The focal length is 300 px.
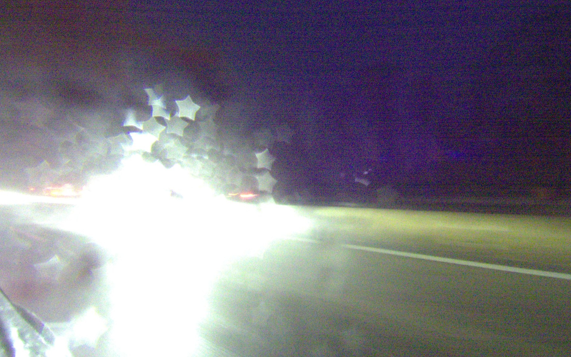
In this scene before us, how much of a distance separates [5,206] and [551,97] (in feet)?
229

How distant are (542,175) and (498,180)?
13.3 feet

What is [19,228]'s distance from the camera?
12.1 m

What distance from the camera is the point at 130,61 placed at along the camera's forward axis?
1.26m

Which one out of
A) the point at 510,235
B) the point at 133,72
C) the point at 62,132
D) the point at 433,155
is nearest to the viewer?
the point at 133,72

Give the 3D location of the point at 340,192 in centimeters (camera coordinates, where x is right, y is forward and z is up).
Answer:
(1107, 6162, -270)

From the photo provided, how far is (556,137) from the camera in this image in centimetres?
4143

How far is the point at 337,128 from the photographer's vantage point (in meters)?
62.1

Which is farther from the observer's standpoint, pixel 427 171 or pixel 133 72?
pixel 427 171

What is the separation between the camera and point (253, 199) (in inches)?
561

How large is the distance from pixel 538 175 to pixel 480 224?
35.5 m

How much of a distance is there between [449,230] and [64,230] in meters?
12.5

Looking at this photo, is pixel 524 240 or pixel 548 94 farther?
pixel 548 94

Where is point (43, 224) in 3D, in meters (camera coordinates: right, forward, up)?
(-10.62, 13.21, -1.96)

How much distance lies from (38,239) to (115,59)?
10.7 m

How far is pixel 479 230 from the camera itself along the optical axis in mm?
6070

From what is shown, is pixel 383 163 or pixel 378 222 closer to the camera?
pixel 378 222

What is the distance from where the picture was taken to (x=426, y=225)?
6680 millimetres

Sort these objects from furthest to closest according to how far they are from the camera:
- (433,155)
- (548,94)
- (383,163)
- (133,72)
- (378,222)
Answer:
(383,163) → (548,94) → (433,155) → (378,222) → (133,72)

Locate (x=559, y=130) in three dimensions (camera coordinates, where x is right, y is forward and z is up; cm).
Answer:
(3675, 4121, 623)

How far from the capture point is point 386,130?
60718 millimetres

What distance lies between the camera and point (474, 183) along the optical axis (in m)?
43.0

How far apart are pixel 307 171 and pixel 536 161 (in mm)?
41157
